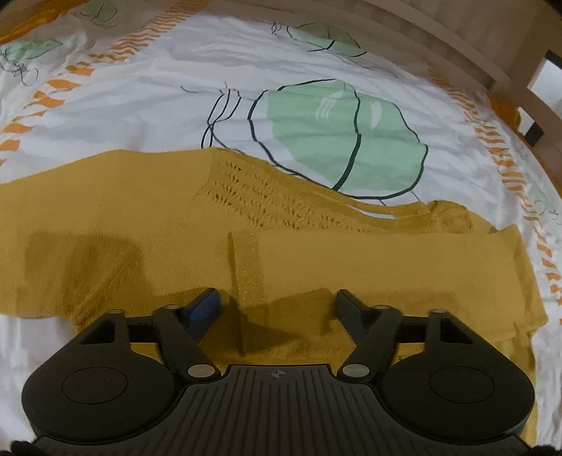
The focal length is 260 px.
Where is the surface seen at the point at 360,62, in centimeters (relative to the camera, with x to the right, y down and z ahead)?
(18.5, -38.6, 46.8)

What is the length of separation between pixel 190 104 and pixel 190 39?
279 millimetres

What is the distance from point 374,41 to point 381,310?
2.808ft

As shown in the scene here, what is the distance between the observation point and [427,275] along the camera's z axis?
17.3 centimetres

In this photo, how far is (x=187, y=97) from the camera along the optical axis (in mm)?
246

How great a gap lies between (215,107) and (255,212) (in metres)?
0.15

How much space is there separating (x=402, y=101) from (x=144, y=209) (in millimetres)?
424

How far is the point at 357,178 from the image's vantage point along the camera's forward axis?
0.774 ft

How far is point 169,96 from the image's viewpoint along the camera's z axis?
0.797ft

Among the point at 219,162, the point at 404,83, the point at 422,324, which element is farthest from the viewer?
the point at 404,83

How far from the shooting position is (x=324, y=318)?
14.0 centimetres

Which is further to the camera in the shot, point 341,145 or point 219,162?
point 341,145

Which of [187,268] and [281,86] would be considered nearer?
[187,268]

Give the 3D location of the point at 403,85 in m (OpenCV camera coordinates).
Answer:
(0.245, -0.292, 0.407)

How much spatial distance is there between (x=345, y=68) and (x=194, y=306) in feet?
1.54

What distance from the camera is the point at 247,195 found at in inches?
7.26

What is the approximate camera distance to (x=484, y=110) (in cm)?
52.2

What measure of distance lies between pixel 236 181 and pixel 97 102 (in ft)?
0.68

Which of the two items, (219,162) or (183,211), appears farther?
(219,162)

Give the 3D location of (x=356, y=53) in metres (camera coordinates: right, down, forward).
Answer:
(0.192, -0.442, 0.502)

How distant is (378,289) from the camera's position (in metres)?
0.16

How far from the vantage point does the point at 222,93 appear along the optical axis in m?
0.26

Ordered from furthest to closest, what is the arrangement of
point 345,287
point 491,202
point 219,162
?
point 491,202 > point 219,162 > point 345,287
